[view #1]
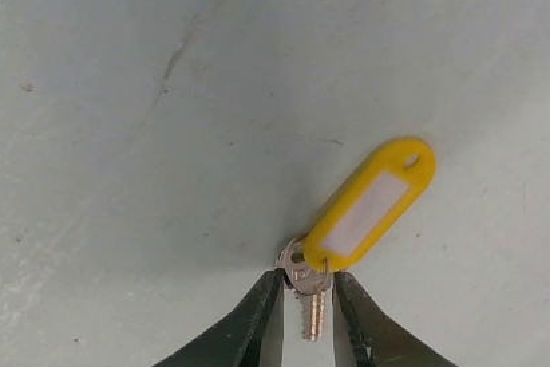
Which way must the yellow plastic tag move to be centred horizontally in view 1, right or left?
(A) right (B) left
B

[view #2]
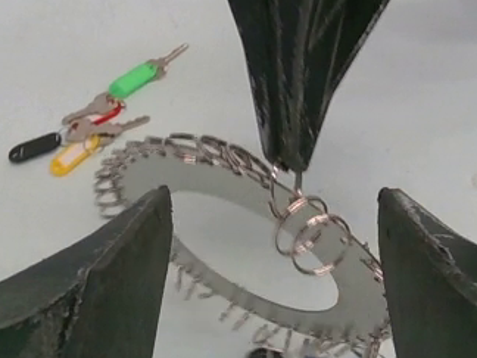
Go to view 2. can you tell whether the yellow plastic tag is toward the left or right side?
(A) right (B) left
B

